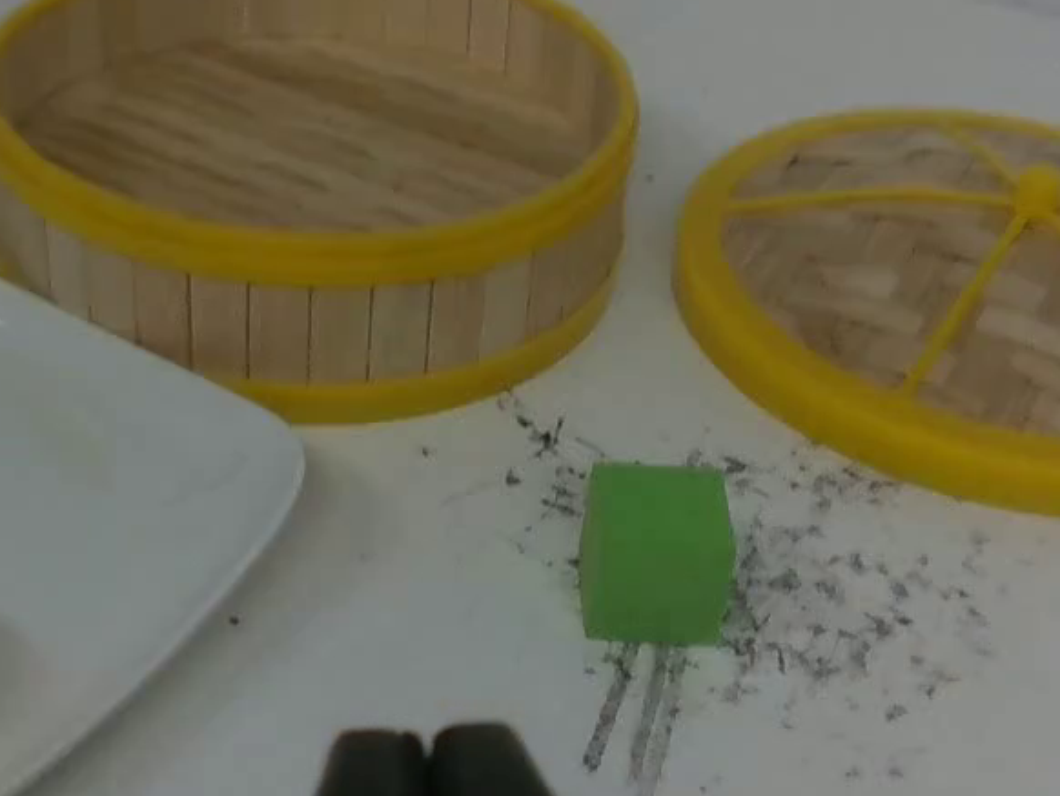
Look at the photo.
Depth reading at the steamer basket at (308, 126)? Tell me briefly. 59.9 centimeters or so.
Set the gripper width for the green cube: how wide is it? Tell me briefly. 3.8 centimeters, roughly.
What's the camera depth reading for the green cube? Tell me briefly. 41.5 centimeters from the camera.
